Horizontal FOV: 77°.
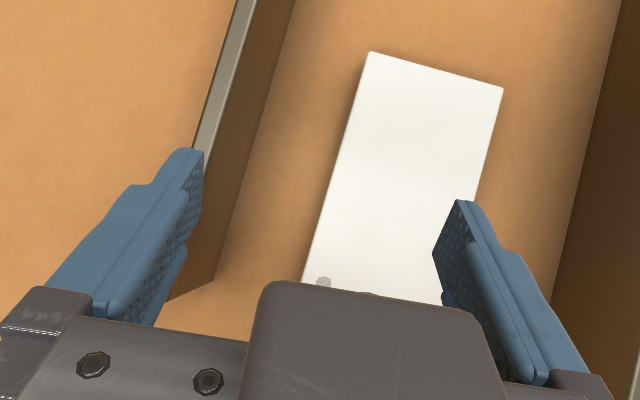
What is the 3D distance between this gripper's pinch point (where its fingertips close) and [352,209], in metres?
0.068

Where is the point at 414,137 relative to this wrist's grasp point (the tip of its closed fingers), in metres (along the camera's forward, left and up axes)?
(0.069, -0.051, 0.037)

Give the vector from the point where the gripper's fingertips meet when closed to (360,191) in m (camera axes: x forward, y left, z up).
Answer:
(0.067, -0.020, 0.007)

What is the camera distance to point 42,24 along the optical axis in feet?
0.824

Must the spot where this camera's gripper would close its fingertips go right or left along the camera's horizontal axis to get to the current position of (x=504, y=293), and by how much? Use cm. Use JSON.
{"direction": "right", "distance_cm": 4.9}

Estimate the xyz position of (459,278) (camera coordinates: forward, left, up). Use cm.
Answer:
(13.9, -4.8, -2.7)

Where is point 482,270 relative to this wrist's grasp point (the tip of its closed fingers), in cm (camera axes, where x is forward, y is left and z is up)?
(-3.8, -4.6, -1.9)

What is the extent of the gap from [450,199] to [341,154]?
6.5cm

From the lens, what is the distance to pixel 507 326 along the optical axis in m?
0.103

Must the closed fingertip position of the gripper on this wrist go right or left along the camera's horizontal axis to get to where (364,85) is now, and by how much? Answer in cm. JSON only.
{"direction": "right", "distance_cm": 2.3}

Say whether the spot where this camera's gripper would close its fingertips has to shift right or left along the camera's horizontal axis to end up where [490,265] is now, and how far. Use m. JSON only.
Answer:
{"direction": "right", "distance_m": 0.049}

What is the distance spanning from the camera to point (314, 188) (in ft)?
0.790

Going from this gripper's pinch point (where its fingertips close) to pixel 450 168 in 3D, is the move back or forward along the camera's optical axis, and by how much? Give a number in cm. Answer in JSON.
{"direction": "forward", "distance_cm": 6.7}

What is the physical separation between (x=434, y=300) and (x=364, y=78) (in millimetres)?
129

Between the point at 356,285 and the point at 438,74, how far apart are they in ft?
0.417

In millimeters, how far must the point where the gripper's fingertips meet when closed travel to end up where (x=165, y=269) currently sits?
63

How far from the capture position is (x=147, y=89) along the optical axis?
247 mm

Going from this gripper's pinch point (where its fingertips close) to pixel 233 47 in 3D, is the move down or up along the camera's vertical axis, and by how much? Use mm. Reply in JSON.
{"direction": "up", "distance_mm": 68}

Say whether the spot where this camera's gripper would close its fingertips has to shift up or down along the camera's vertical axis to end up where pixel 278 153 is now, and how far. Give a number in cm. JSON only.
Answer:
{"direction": "up", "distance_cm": 3.0}

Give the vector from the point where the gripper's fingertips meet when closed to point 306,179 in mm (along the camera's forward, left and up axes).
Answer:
(83, 10, 14)
